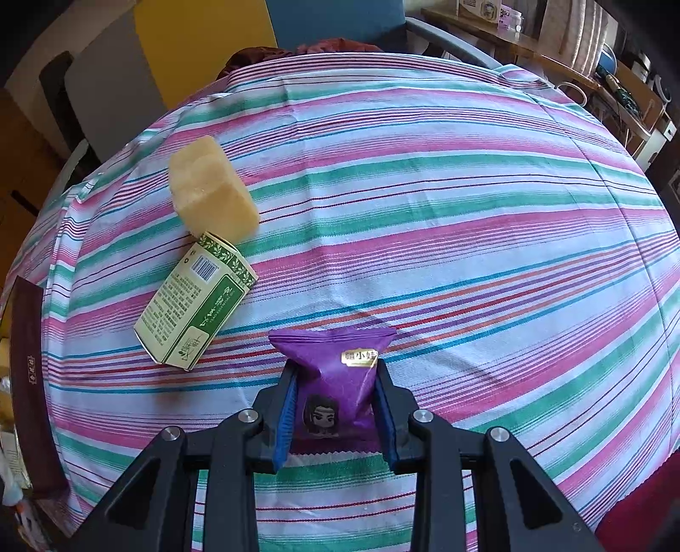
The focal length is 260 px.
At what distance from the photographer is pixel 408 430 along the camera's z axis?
0.241ft

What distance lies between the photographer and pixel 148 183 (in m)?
0.198

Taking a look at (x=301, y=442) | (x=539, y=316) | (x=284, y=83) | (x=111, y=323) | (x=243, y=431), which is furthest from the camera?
(x=284, y=83)

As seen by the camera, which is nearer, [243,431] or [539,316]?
[243,431]

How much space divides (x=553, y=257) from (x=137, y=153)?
1.382 ft

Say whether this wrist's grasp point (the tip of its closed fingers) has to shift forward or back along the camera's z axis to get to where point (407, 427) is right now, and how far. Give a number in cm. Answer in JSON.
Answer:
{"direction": "back", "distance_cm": 5.4}

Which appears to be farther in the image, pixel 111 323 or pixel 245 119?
pixel 245 119

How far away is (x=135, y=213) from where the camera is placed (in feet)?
0.605

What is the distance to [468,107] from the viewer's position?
19.1cm

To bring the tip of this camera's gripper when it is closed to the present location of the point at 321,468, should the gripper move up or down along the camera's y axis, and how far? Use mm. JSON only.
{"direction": "down", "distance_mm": 48}

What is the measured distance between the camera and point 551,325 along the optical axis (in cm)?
11.8

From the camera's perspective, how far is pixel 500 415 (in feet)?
0.347

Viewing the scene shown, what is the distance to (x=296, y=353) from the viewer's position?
107 millimetres

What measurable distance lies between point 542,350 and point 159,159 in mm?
359

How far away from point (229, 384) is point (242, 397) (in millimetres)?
11

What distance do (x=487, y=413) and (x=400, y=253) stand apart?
0.333 ft

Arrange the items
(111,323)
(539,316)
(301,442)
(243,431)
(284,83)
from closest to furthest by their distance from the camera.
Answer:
1. (243,431)
2. (301,442)
3. (539,316)
4. (111,323)
5. (284,83)

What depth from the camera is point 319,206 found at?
0.162 metres

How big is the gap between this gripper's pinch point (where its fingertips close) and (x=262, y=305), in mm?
53

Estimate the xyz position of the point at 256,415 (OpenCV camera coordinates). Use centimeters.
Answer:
(-2.6, 3.9, 7.7)

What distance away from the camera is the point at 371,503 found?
3.87 inches

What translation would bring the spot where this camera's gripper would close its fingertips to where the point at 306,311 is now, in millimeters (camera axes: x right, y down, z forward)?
(-16, -29, 10)

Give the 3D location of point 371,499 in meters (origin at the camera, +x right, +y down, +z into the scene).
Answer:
(0.018, 0.100, 0.099)

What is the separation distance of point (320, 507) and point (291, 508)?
1.6 centimetres

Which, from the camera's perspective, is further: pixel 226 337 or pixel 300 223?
pixel 300 223

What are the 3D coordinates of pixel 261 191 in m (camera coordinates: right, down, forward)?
(-0.053, -0.076, 0.173)
